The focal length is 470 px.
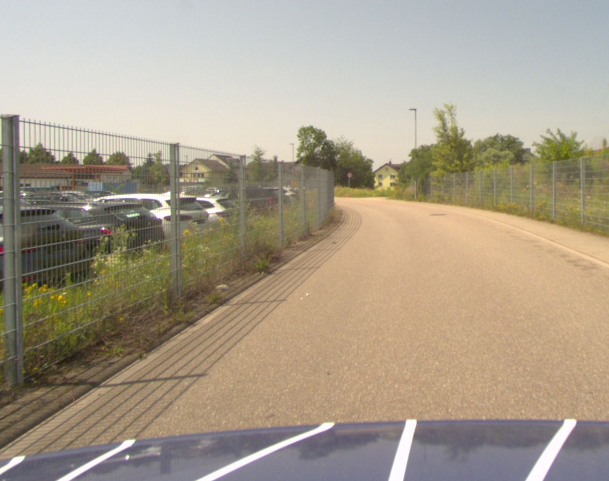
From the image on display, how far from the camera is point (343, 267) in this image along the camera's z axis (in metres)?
9.73

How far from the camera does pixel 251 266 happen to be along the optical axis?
29.4 ft

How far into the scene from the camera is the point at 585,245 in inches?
389

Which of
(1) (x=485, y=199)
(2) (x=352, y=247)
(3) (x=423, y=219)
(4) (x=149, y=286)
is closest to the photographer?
(4) (x=149, y=286)

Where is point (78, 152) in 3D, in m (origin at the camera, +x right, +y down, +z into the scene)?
(-1.98, -0.83, 4.81)

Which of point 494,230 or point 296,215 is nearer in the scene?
point 296,215

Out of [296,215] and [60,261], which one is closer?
[60,261]

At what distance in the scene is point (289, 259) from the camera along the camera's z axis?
1105cm

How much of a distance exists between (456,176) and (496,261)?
841 inches

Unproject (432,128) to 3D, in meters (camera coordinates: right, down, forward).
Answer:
(9.36, -8.08, 32.63)

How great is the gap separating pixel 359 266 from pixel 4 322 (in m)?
5.98

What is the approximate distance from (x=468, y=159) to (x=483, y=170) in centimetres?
380

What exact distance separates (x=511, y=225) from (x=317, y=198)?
679 cm

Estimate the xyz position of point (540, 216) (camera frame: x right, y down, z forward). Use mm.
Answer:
(8474, -756, 15560)

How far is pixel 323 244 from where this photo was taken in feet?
44.3

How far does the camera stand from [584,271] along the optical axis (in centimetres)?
743

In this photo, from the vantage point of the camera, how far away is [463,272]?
8226mm

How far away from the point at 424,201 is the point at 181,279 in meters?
31.6

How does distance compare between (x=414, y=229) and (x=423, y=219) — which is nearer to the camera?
(x=414, y=229)

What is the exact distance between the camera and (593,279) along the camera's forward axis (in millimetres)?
6802

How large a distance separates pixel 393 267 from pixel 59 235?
5939 mm

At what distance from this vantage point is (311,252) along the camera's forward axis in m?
12.2

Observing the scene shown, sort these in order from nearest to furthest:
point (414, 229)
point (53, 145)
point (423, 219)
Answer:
point (53, 145)
point (414, 229)
point (423, 219)
